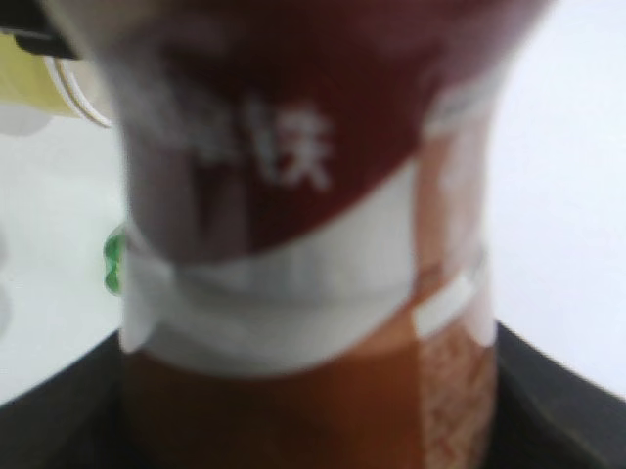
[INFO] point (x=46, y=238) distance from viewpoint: 30.2 cm
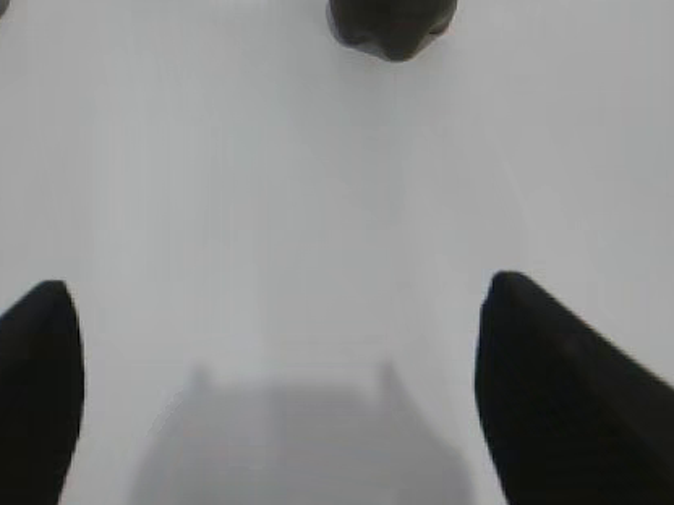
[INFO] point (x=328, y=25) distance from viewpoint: 39.0 cm
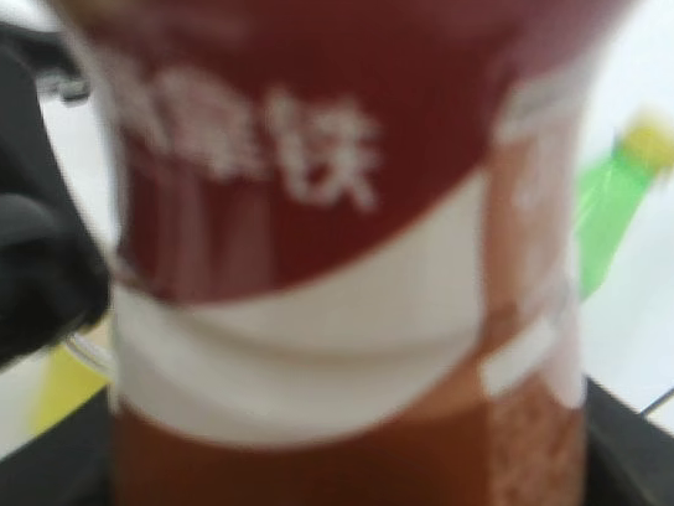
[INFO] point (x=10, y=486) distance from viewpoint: 7.1 cm
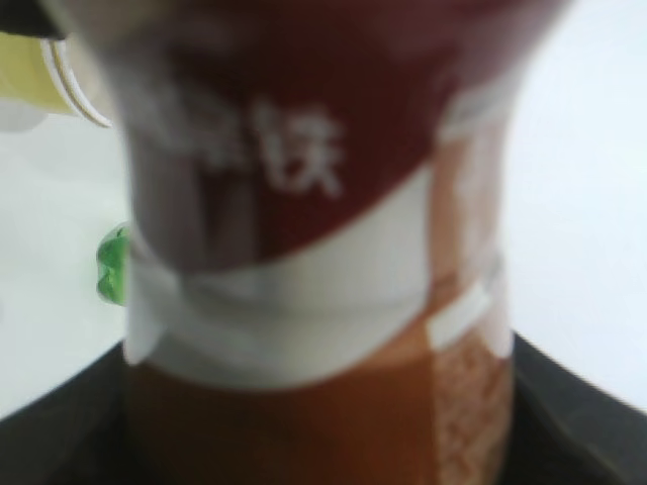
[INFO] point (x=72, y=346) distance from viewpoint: 34.8 cm
